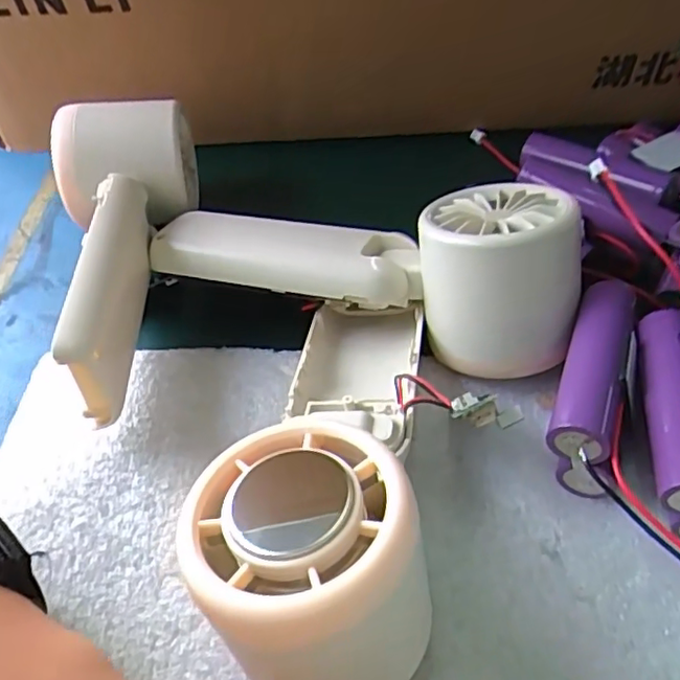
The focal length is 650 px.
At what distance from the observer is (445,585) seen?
193 mm

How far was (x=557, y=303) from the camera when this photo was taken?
0.712 feet

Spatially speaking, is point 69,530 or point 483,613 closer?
point 483,613

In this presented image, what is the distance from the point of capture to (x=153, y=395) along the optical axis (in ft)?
0.808

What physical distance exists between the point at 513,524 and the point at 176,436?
0.393ft

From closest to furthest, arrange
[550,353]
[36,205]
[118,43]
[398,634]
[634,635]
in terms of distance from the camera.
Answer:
[398,634]
[634,635]
[550,353]
[118,43]
[36,205]

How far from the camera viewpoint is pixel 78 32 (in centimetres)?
30.6

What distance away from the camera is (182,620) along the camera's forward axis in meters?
0.192

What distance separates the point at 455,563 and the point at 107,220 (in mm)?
176

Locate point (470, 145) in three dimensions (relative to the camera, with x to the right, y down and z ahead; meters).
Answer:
(0.071, -0.105, 0.351)

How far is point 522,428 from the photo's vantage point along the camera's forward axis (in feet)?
0.745

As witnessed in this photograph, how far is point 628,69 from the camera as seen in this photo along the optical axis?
317mm

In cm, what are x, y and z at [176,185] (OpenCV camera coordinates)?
(-7.2, -6.8, 28.4)

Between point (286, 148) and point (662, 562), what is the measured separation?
272mm

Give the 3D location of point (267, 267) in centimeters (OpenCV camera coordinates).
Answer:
(-2.8, -2.8, 25.0)

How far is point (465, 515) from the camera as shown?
206 mm

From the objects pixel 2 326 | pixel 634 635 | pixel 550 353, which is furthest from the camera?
pixel 2 326

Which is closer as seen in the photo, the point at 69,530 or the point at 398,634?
the point at 398,634

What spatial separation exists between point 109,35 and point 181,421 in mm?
195

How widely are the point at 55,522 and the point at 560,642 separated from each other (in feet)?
0.530

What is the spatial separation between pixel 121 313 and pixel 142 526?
8.3cm

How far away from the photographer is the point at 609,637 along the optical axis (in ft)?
0.598

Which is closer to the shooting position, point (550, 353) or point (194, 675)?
point (194, 675)
